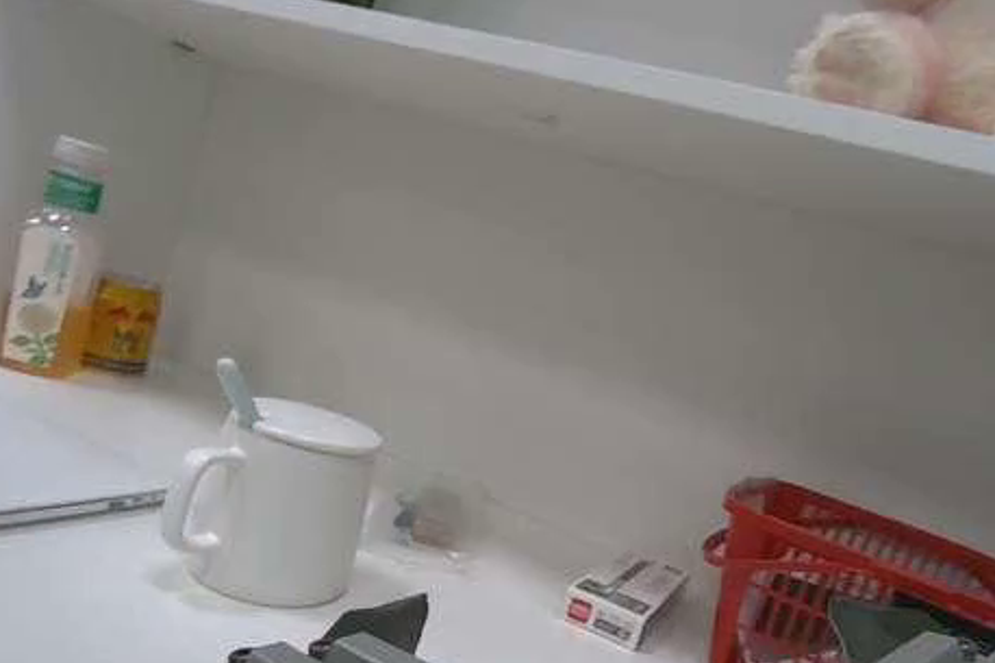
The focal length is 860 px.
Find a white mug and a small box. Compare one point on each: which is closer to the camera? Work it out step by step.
White mug: pixel (283, 505), depth ≈ 44.9 cm
Small box: pixel (622, 598), depth ≈ 57.7 cm
Depths: 44.9 < 57.7
Answer: white mug
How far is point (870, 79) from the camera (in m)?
0.463
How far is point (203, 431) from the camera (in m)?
0.727
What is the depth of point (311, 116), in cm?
87.8
